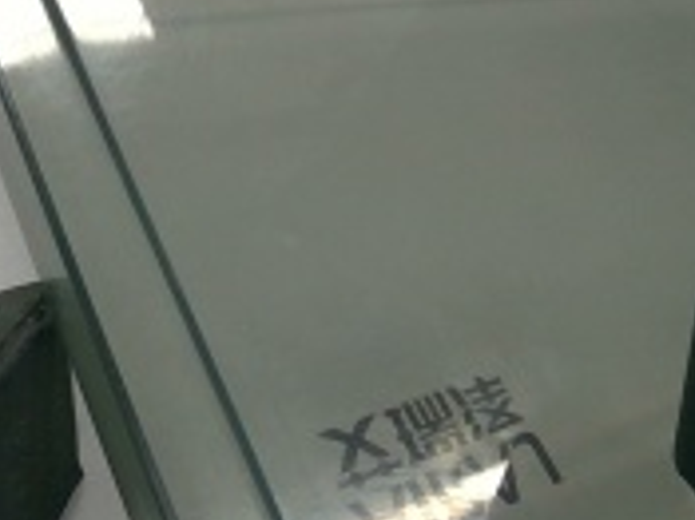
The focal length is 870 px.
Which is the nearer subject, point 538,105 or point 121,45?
point 121,45

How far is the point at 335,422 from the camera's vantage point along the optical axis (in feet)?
0.338

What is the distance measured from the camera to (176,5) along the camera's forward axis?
0.141 m

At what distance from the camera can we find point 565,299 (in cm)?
13.9

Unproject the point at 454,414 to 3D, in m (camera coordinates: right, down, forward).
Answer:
(0.014, 0.020, 0.112)

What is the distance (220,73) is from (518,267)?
0.056 metres

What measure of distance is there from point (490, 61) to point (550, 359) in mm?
69

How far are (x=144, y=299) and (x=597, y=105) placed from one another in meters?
0.112

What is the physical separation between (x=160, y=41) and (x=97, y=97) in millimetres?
19

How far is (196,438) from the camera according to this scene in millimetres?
95

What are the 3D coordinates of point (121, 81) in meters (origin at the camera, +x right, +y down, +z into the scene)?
(-0.033, -0.025, 0.124)

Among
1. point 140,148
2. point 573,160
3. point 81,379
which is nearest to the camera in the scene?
point 81,379

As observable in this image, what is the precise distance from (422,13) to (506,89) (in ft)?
0.072

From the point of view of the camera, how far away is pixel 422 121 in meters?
0.152

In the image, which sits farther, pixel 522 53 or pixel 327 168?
pixel 522 53

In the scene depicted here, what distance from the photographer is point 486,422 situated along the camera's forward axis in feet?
0.375

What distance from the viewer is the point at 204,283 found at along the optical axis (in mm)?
107

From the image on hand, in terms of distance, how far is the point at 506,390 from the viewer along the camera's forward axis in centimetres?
12.0

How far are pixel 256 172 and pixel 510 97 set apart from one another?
0.065m

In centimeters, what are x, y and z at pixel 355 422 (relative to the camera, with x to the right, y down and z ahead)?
(0.1, 2.0, 10.4)

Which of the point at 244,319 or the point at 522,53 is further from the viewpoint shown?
the point at 522,53

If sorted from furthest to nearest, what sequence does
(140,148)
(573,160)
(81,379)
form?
(573,160)
(140,148)
(81,379)

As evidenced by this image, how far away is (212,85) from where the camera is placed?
0.133 m
